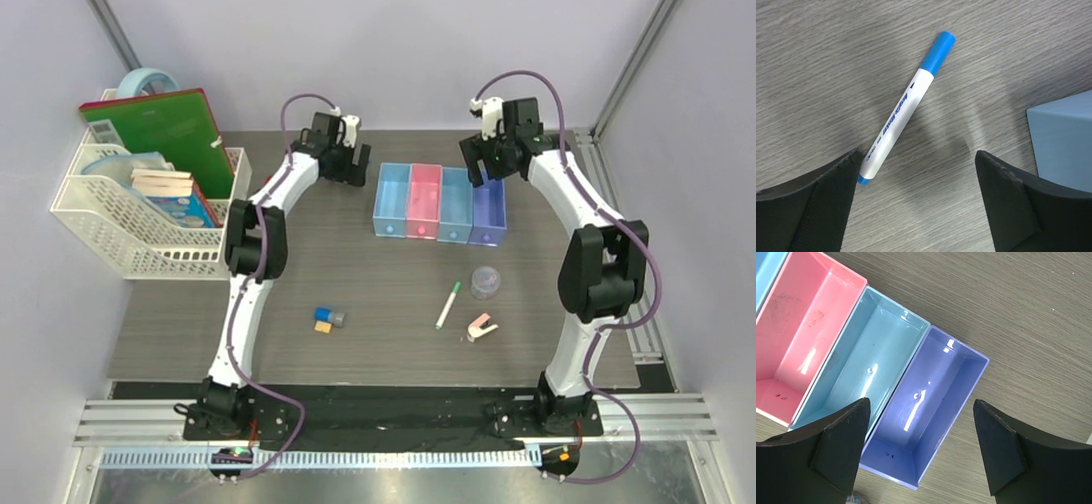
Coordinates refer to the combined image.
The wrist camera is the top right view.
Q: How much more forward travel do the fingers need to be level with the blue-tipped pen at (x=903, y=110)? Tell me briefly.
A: Around 0.8in to go.
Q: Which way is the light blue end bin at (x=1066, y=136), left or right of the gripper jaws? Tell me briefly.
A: right
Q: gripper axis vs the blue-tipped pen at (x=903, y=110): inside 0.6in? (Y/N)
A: N
